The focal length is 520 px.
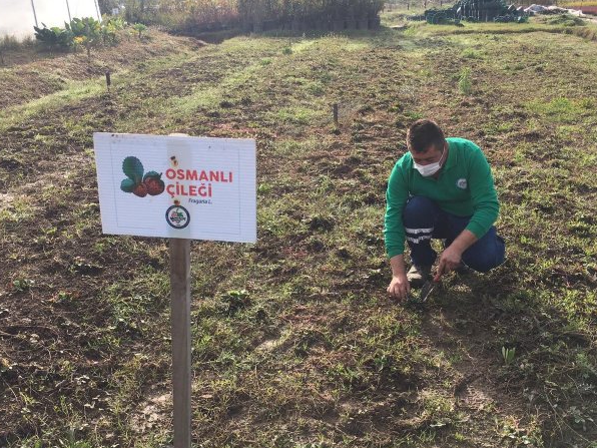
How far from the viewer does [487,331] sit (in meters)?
3.25

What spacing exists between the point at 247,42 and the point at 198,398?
19.4 m

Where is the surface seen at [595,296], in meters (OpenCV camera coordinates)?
(1.97, 0.48, 3.53)

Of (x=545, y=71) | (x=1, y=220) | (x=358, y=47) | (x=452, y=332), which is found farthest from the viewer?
(x=358, y=47)

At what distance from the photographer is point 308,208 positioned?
5107 mm

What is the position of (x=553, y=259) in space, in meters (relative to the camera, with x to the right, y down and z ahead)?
(1.92, 0.27, 4.01)

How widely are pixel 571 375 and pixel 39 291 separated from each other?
11.4 feet

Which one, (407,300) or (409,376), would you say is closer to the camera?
(409,376)

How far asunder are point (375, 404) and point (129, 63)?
1471cm

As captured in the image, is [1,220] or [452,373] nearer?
[452,373]

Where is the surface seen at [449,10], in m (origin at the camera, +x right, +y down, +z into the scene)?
(7.51, -10.63, 27.07)

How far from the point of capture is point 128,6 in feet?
87.6

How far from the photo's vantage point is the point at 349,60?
1452cm

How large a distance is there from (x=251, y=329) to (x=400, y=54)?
45.2 ft

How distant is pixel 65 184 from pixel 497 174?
15.6 ft

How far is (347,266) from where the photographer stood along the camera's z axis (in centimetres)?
405

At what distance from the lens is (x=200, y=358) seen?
3075 millimetres

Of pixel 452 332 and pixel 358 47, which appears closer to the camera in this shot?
pixel 452 332

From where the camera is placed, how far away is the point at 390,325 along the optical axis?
3328 mm

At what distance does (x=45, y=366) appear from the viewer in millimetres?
2942

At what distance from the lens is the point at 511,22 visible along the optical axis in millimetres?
23426

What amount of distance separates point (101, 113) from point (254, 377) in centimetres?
722

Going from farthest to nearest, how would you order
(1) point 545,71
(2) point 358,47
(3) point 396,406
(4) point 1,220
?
(2) point 358,47 > (1) point 545,71 > (4) point 1,220 > (3) point 396,406
